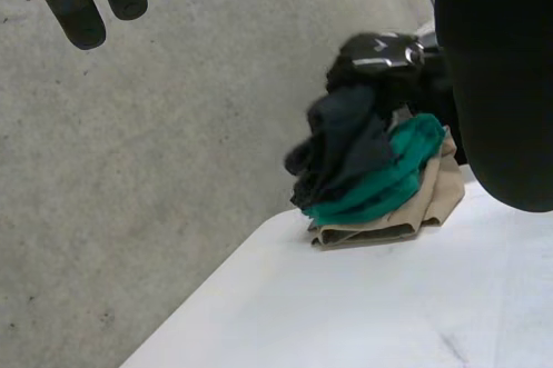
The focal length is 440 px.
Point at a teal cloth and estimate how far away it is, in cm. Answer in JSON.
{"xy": [384, 190], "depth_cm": 62.1}
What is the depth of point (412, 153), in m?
0.63
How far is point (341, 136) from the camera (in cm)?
61.9
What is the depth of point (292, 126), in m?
1.19
